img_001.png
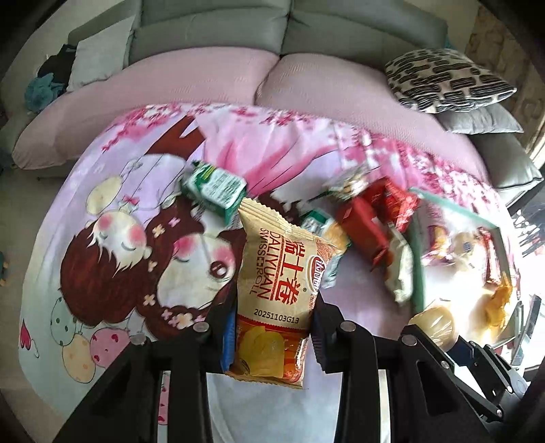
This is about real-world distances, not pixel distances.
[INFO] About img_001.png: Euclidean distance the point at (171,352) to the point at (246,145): 275 millimeters
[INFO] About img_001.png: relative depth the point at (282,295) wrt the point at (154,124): -199 millimeters
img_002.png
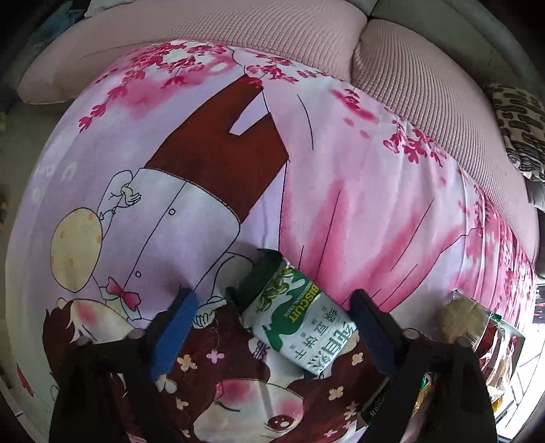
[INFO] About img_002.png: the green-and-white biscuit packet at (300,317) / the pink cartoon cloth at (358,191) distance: 95 millimeters
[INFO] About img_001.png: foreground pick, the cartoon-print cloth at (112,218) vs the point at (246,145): the cartoon-print cloth at (112,218)
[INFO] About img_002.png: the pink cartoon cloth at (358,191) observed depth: 139 millimeters
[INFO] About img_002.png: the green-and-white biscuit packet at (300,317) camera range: 99 millimeters
